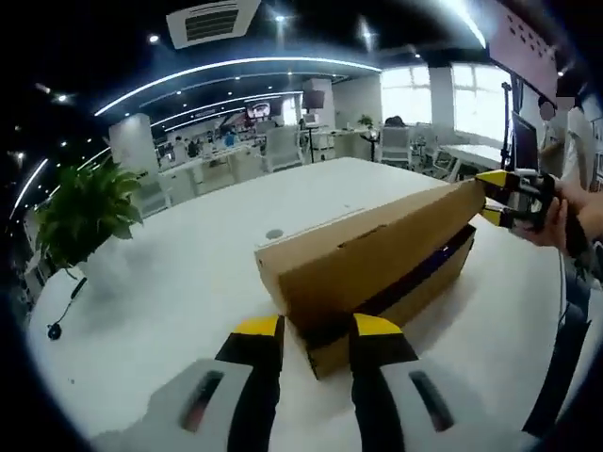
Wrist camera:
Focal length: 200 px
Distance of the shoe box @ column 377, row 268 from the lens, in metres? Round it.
0.13 metres

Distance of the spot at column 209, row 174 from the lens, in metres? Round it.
4.20 metres

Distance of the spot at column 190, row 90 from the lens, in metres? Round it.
3.35 metres

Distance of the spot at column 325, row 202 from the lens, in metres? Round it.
0.58 metres

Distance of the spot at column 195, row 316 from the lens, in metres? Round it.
0.26 metres

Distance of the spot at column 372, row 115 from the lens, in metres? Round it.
4.80 metres

